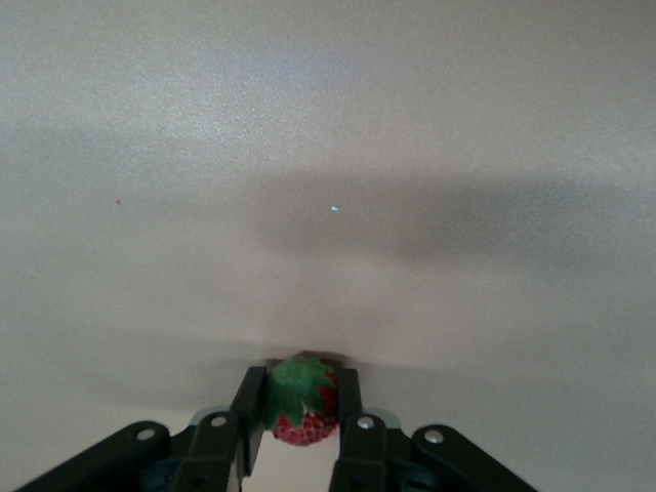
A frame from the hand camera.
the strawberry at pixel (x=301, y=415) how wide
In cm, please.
2.6 centimeters

